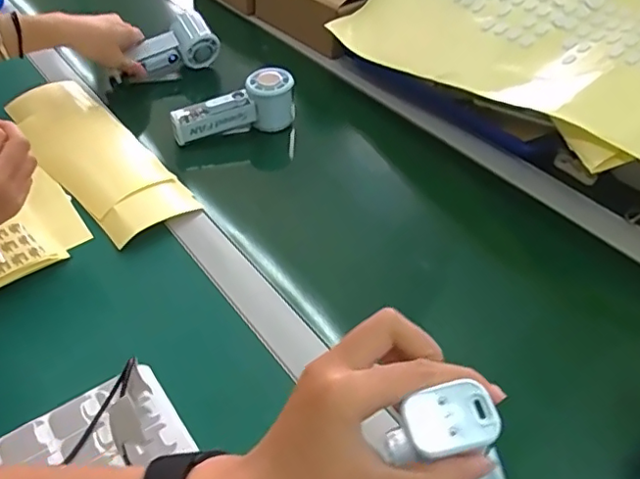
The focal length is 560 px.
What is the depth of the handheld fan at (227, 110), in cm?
68.7
